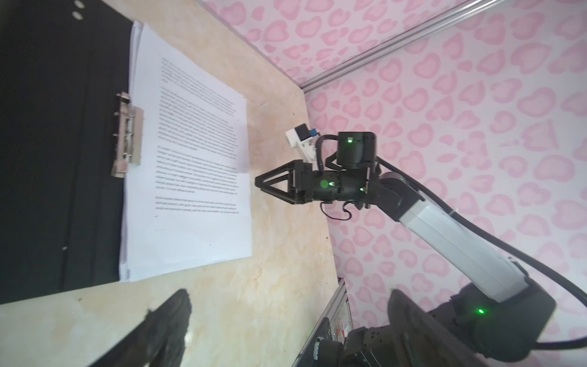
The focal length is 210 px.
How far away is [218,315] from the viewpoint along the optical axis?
1.004 feet

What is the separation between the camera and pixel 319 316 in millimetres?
590

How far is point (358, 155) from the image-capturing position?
0.366m

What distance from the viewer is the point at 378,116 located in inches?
29.56

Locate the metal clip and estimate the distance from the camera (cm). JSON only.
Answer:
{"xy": [126, 135], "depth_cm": 23.8}

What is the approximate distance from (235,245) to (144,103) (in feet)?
0.796

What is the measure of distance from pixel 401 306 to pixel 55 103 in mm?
317

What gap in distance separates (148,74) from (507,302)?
58.2cm

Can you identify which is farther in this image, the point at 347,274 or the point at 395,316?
the point at 347,274

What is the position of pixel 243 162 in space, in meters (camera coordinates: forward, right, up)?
(0.420, -0.104, 0.039)

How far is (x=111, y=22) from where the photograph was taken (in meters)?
0.250

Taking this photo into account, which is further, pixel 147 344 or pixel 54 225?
pixel 54 225

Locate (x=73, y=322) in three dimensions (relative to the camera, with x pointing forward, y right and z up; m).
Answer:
(0.175, -0.193, -0.114)

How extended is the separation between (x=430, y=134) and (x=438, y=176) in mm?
130

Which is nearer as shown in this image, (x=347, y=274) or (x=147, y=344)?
(x=147, y=344)

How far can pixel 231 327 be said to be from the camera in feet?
1.064

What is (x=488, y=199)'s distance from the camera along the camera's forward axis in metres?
0.628

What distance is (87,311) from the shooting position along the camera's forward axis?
0.183m
